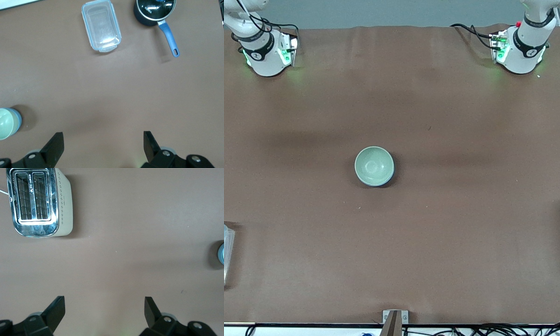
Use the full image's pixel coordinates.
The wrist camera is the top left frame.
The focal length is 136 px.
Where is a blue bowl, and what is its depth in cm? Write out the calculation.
Pixel: (19, 119)
Endpoints: (11, 108), (11, 135)
Apparent span = 135 - 108 = 27 px
Actual span ≈ 12.0 cm
Depth = focal length × actual span / apparent span = 136 × 12.0 / 27 = 60.4 cm
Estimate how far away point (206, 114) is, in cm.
68.8
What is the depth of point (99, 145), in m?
0.679
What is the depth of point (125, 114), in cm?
67.4
